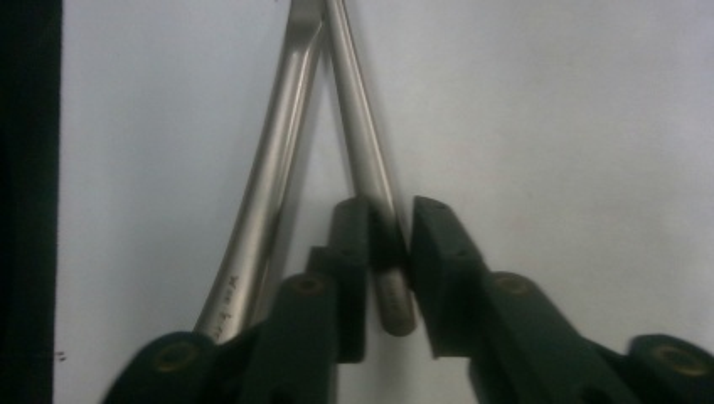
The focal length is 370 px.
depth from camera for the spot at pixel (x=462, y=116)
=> 4.5 in
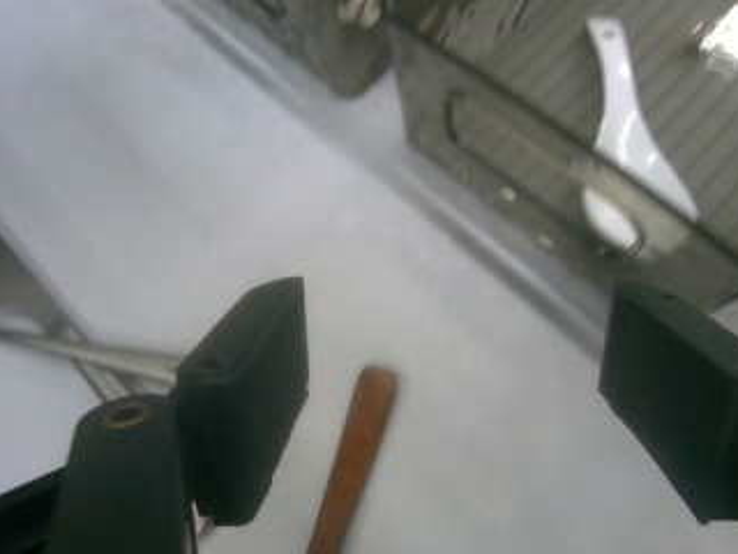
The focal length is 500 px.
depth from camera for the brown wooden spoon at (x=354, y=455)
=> 7.4 in
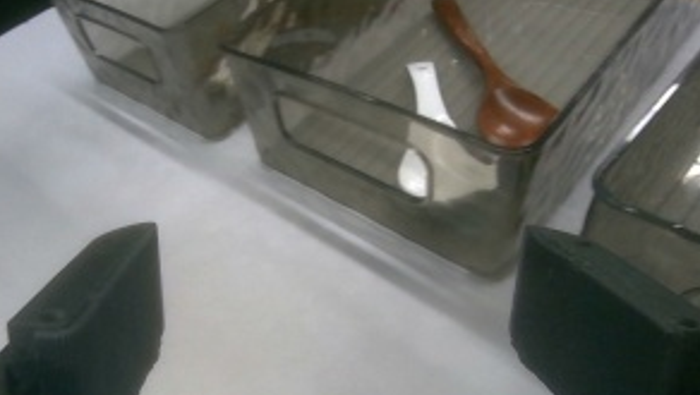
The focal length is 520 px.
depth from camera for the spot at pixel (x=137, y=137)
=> 12.9 in
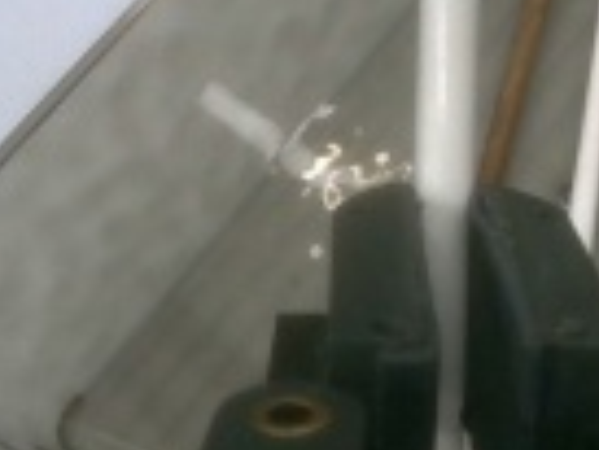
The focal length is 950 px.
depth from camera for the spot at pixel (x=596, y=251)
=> 8.8 in
